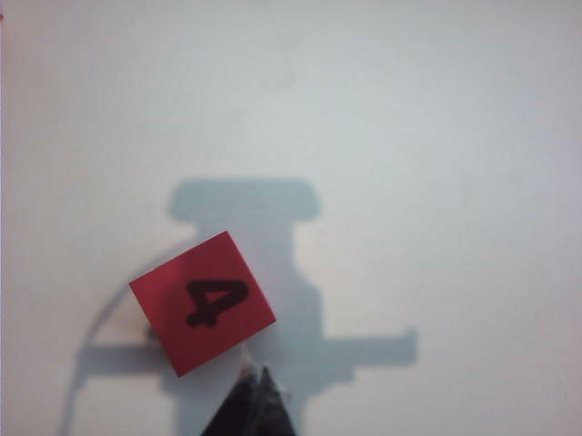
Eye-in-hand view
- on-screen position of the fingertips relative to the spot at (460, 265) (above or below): below
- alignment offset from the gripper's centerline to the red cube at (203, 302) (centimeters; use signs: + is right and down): -3.7, 5.4
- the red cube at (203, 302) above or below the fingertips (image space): above
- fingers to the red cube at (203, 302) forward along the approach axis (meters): 0.082
